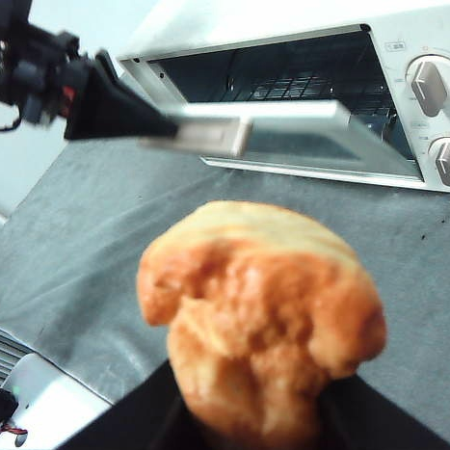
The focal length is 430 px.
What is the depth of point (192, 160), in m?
0.644
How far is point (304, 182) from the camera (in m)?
0.502
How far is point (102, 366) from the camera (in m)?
0.497
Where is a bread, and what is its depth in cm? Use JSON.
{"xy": [269, 304], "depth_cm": 7.3}
